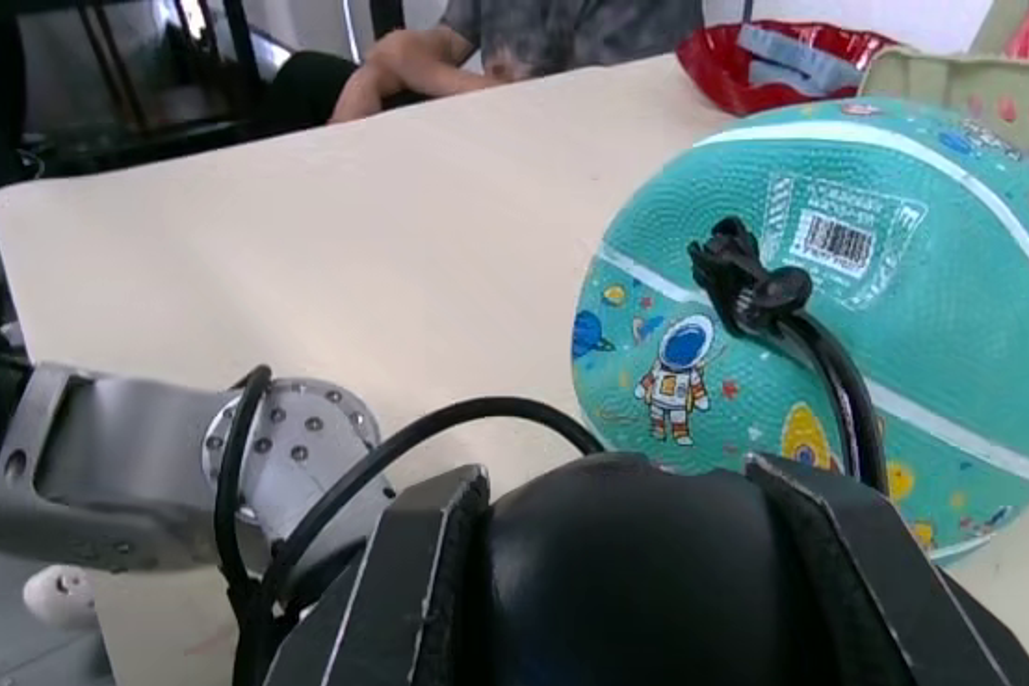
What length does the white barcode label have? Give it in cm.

2.3 cm

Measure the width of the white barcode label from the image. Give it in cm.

1.4 cm

